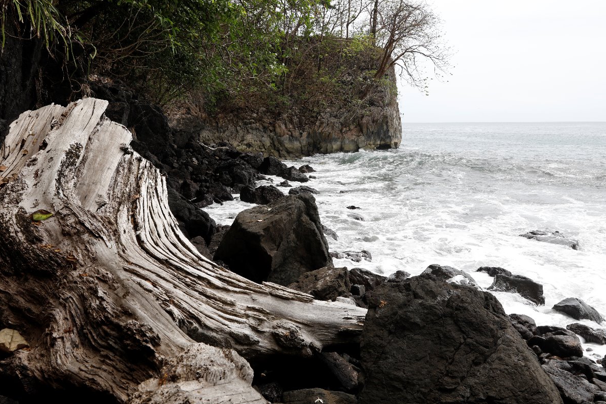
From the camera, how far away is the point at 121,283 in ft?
7.56

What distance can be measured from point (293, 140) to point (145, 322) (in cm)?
1811

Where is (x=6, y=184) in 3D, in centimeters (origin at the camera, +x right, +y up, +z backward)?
(-223, 13, -310)

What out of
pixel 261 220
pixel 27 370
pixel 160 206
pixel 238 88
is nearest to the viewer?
pixel 27 370

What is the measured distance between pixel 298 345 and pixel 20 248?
176 centimetres

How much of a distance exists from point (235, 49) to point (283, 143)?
36.7 feet

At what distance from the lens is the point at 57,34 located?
246 inches

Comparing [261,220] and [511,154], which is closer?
[261,220]

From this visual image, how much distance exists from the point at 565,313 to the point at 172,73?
9858 millimetres

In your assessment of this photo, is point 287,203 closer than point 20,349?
No

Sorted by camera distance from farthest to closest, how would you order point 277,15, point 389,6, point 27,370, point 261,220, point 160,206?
point 389,6 > point 277,15 > point 261,220 > point 160,206 > point 27,370

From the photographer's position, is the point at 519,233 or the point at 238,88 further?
the point at 238,88

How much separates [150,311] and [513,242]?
21.1ft

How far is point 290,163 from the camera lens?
693 inches

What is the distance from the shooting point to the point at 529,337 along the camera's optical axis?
13.2ft

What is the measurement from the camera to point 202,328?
2.32m

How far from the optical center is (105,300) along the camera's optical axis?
7.14 ft

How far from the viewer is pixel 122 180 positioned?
374cm

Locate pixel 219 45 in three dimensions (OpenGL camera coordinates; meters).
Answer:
(-1.71, 3.18, -8.47)

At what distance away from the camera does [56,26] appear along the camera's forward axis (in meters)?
4.49

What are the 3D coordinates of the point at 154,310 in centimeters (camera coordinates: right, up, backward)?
(-79, -58, -220)

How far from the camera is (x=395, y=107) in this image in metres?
24.6

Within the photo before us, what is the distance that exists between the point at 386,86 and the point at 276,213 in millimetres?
19490
